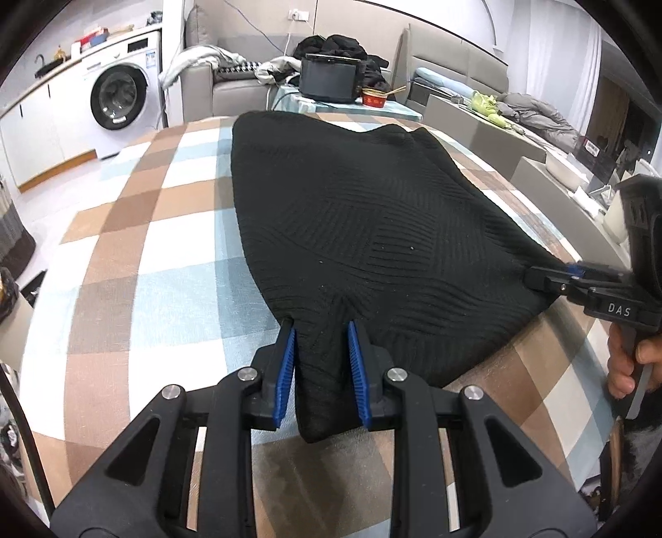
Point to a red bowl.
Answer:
(375,97)

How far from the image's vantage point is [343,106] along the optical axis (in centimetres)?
90.7

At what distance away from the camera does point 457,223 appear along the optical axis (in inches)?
8.17

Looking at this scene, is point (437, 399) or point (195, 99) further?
point (195, 99)

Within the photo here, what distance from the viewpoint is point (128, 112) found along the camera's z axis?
1.102m

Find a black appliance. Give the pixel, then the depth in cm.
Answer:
(329, 81), 86.5 cm

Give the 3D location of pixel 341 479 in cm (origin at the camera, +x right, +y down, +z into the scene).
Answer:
(0.9, 10.6, 8.9)

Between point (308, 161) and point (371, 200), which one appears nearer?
point (371, 200)

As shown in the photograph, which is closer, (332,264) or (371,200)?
(332,264)

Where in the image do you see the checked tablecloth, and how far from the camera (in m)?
(157, 265), 0.166 m

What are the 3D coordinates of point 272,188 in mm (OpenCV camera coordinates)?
(-42, -60, 204)

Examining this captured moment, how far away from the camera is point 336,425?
3.99 inches

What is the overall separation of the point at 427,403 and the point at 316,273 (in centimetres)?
10.1

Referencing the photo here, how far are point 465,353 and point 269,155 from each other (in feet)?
0.781

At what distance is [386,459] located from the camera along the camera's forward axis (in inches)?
3.83

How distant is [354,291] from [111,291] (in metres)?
0.180

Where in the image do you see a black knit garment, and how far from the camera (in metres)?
(364, 215), 0.184 metres

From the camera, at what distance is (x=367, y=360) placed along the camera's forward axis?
85 millimetres

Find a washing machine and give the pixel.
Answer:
[118,97]

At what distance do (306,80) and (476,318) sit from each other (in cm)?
112.5

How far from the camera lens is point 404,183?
9.03 inches

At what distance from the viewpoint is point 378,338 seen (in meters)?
0.134
